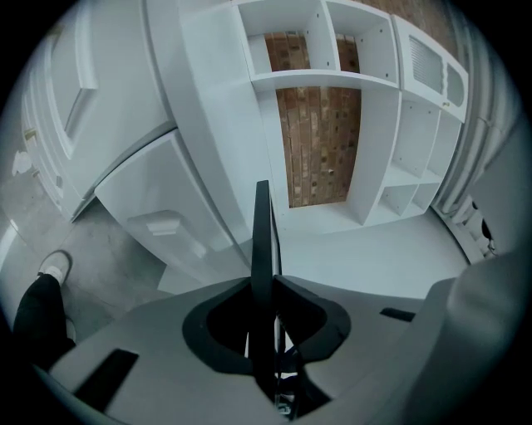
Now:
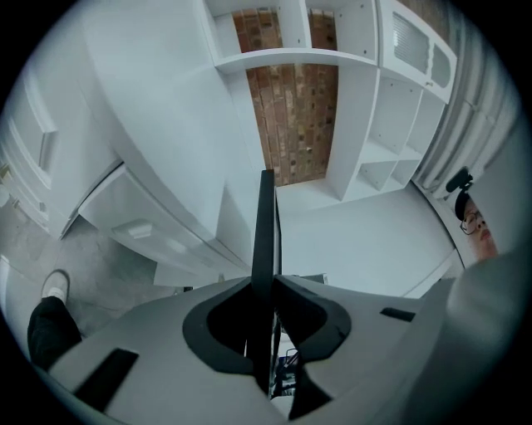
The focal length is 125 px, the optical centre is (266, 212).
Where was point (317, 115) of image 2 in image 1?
[340, 138]
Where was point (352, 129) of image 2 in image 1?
[375, 152]
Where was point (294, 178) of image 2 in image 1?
[314, 199]
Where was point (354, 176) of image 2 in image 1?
[377, 200]
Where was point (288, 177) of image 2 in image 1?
[308, 198]
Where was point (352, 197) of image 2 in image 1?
[374, 222]
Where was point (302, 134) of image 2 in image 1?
[325, 156]
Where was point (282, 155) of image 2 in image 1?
[304, 176]
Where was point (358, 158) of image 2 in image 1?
[382, 182]
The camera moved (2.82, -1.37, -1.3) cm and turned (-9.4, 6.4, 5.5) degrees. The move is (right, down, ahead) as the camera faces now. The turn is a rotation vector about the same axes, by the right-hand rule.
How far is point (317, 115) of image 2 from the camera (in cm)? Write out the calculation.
In image 1: (340, 138)
Lens distortion: too large to triangulate
Depth ≈ 58.2 cm
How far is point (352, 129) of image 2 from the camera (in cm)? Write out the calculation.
In image 1: (375, 152)
Lens distortion: too large to triangulate
Depth ≈ 45.3 cm
